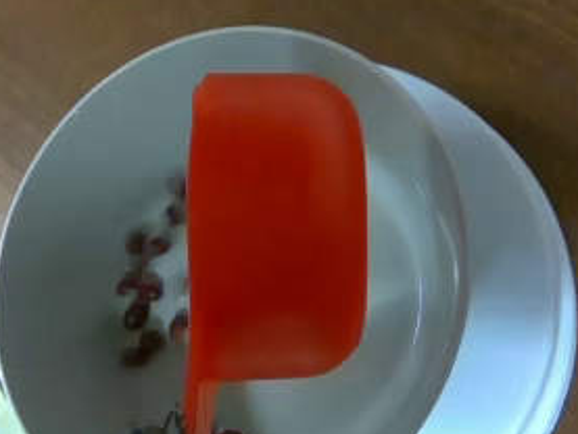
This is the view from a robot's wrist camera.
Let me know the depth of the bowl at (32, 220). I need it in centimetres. The depth is 18.0 cm.
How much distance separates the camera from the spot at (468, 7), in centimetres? I'd estimate 24.7 cm.
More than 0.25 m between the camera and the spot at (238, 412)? no
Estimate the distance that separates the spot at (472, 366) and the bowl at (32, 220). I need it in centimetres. Somewhere around 12.1 cm.
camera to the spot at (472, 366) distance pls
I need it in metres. The spot at (472, 366) sits about 0.175 m away.
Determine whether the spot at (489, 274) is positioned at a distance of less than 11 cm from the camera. no
